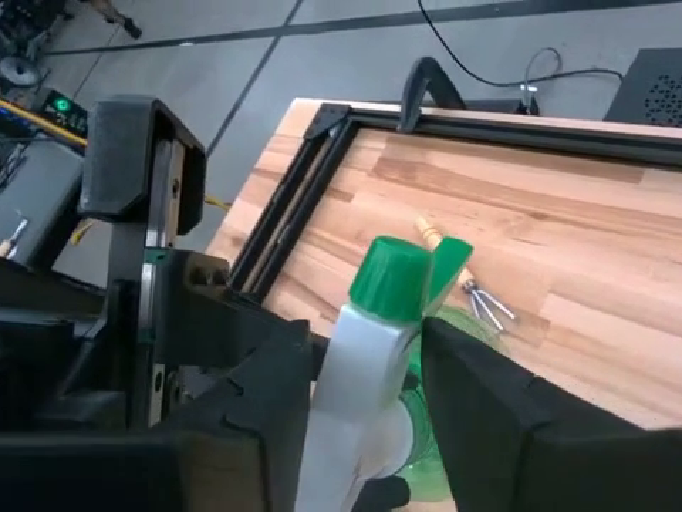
Query: How far does the green nozzle seen at (390, 278) lie from the point of view of this shot?
Result: 9.2 cm
Query: How far does point (327, 113) lie from the point of view of this shot?
Result: 66.7 cm
Query: How far does point (478, 68) lie from the point of view of this shot?
Result: 173.4 cm
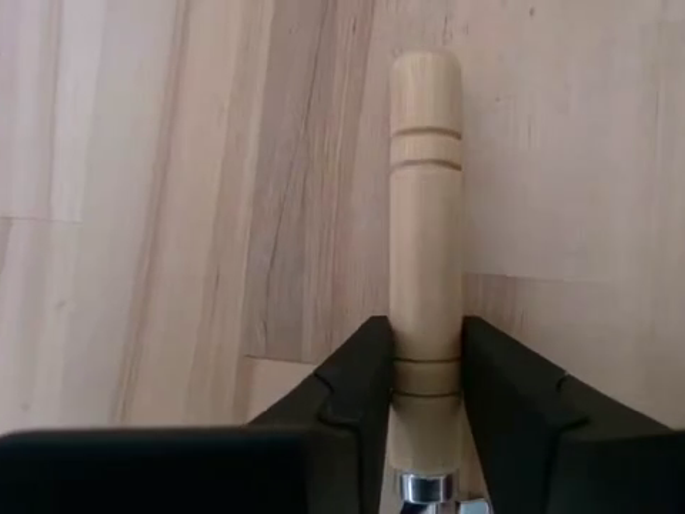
Query: How far does point (173, 261) lie from the point of view of this shot?
Result: 12.1 cm
Query: How far does the metal ferrule seen at (423, 490) lie from the point of view of this shot?
Result: 9.5 cm
Query: How far does point (354, 136) lie from the point of view of this shot?
Result: 11.6 cm
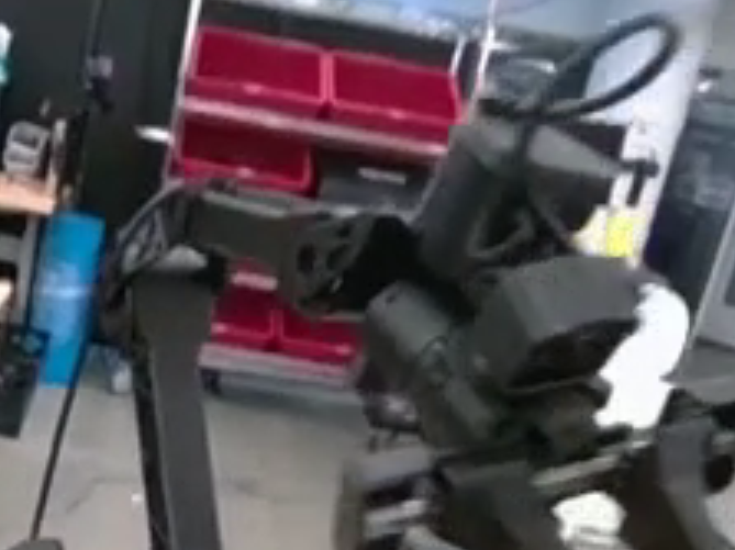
Query: How far does point (60, 489) lie from the point of view of this shot?
Result: 334.9 cm
Query: How far does point (202, 149) lie from the point of view of this shot?
Result: 436.3 cm
Query: How far does point (360, 466) lie from the point of view of this shot?
Result: 40.9 cm
